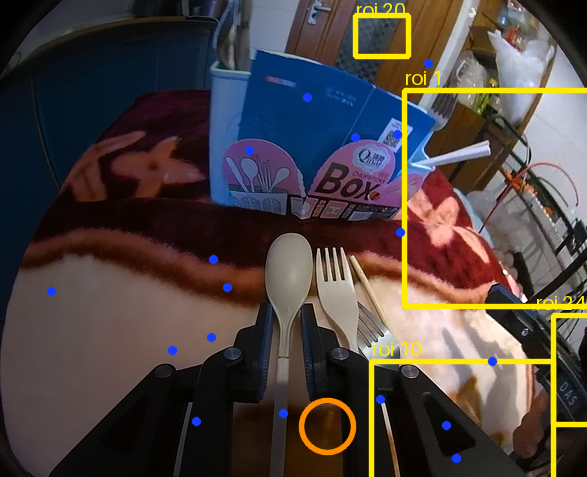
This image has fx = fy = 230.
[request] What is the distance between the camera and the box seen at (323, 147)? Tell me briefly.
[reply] About 12.6 cm from the camera.
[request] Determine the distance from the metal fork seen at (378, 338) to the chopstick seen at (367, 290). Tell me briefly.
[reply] It's about 3.5 cm.
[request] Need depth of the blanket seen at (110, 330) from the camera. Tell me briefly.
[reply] The camera is 9.5 cm from the blanket seen at (110, 330).
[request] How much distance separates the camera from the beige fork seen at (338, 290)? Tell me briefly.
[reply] 14.4 cm or so.
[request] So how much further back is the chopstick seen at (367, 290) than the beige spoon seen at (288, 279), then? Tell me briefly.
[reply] Depth difference is 2.1 cm.
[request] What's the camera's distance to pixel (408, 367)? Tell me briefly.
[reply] The depth is 6.7 cm.
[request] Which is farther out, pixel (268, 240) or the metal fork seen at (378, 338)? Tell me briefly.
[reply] Farther: pixel (268, 240)
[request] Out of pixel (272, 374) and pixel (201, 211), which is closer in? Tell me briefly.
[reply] I'd say pixel (272, 374).
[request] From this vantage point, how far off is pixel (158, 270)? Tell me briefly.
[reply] Close to 12.5 cm.
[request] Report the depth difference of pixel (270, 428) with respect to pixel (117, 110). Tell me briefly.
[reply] I'd say -34.3 cm.
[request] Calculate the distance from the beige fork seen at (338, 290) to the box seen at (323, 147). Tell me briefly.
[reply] About 9.1 cm, straight-line.
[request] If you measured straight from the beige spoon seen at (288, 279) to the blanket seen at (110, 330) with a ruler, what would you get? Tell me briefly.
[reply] That's roughly 11.2 cm.
